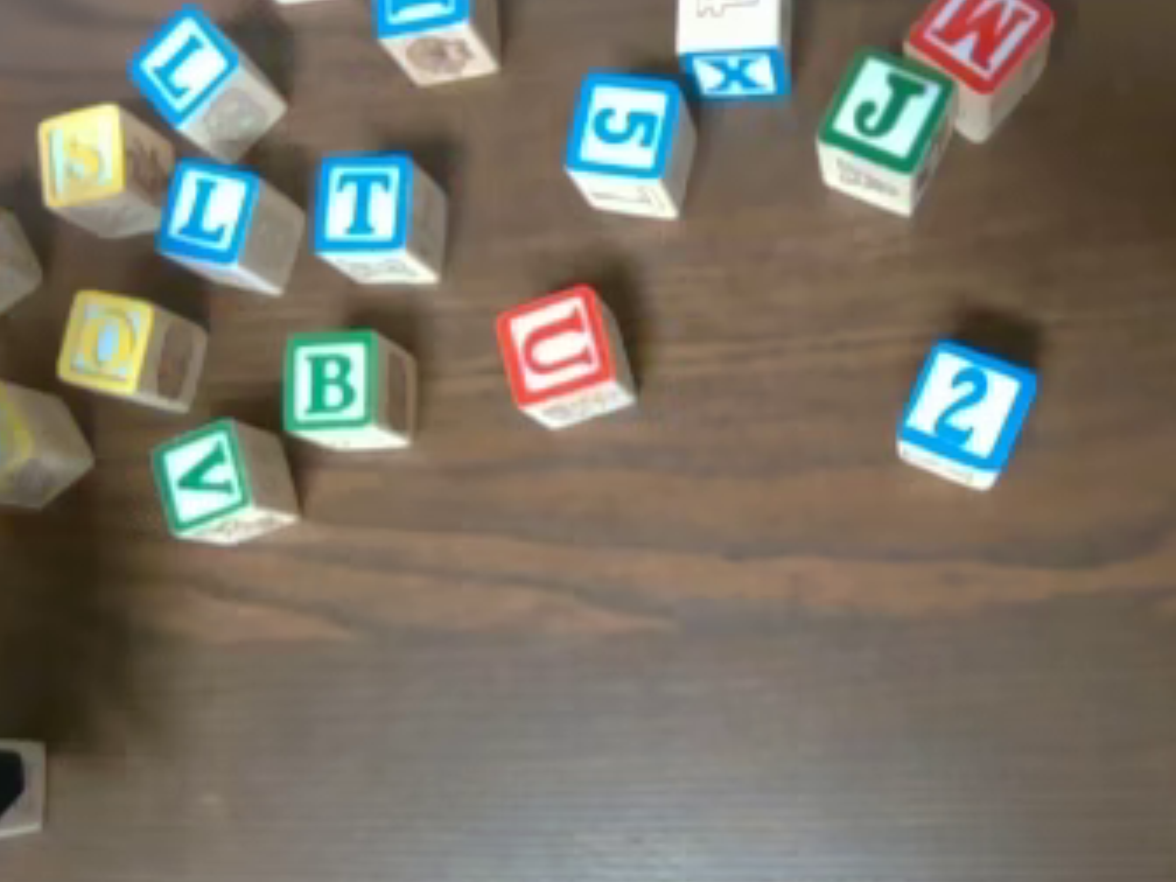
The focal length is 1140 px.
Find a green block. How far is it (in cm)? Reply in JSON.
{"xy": [883, 120], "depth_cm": 31.4}
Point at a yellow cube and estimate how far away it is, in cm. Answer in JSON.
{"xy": [12, 442], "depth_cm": 36.5}
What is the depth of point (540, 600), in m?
0.359
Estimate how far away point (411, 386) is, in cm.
36.8
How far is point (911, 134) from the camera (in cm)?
31.3
